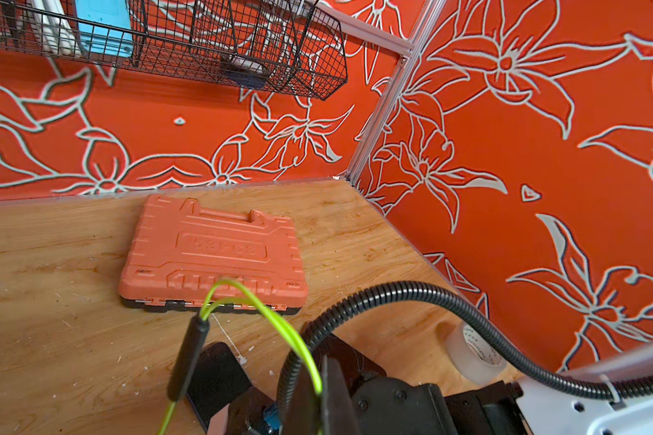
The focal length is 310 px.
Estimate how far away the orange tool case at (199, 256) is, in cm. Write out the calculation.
Real size ≈ 26.2 cm
Edges: (129, 250), (302, 267)
Size in pixels = √((302 − 129)² + (267 − 250)²) = 174 px
Distance = focal length × real size ÷ size in pixels = 310 × 26.2 ÷ 174 = 46.7 cm
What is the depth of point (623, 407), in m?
0.199
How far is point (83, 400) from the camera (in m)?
0.340
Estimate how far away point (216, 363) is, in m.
0.418
